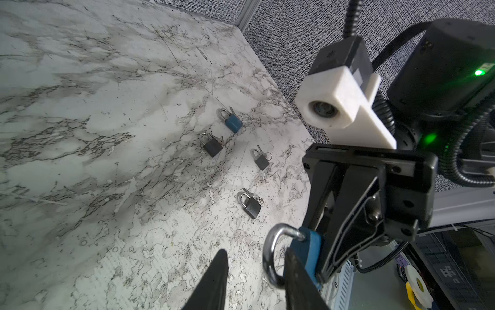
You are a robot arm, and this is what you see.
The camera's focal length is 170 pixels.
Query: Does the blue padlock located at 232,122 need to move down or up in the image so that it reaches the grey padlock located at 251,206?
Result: down
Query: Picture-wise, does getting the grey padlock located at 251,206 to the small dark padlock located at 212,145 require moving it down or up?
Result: up
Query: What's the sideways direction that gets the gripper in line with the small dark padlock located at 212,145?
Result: left
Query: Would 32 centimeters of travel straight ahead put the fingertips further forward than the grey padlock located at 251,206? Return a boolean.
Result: True
